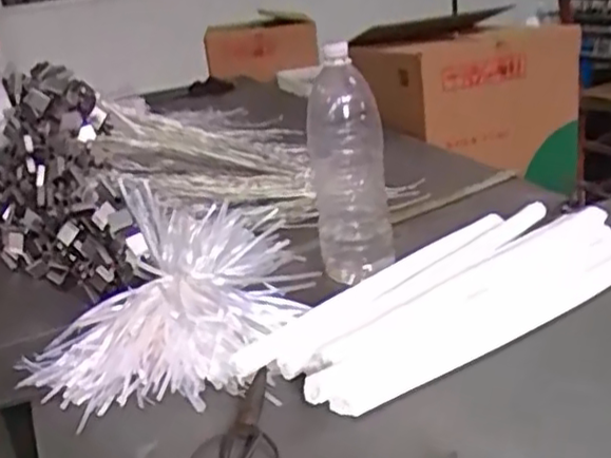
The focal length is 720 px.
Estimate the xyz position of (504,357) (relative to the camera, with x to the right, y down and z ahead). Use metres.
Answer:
(0.220, 0.141, 0.798)

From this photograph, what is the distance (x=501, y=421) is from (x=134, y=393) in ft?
1.29

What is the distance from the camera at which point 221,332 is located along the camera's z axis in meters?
0.84

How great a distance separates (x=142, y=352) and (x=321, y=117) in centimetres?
41.0

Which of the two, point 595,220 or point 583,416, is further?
point 595,220

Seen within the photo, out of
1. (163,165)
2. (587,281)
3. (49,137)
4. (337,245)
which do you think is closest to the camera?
(587,281)

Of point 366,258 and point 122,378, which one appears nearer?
point 122,378

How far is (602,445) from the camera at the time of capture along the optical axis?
0.71 m

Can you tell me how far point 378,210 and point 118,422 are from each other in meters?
0.47

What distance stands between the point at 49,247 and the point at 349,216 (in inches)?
20.62

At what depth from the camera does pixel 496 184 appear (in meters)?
1.26

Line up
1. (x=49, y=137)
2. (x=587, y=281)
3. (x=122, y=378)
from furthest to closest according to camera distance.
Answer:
(x=49, y=137)
(x=587, y=281)
(x=122, y=378)

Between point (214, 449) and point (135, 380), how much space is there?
0.15m

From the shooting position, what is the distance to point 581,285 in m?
0.92

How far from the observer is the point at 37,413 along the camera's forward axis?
32.22 inches

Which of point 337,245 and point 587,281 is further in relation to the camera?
point 337,245

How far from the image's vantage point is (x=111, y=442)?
0.76 meters

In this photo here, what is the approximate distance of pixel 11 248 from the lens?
1.20 m

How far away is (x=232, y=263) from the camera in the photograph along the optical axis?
1.05 metres

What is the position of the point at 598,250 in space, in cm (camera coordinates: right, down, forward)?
(38.2, 2.8, 94.7)

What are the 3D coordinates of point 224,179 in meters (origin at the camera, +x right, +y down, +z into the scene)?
(-0.150, -0.091, 1.317)

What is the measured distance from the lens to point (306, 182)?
4.628 ft

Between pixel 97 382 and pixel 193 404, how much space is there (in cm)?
11.4
